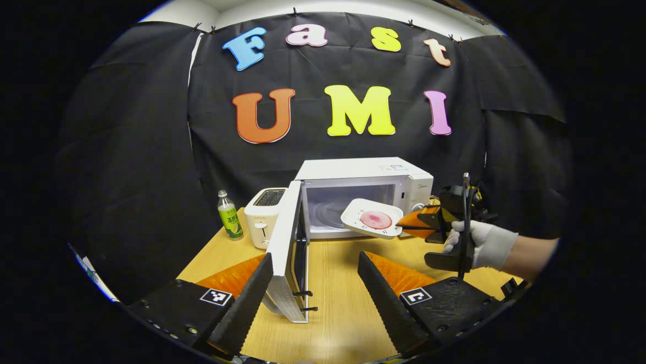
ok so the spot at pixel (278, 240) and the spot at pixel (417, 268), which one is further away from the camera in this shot the spot at pixel (417, 268)
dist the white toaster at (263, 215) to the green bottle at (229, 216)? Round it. 6 in
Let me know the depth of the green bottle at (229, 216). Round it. 20 in
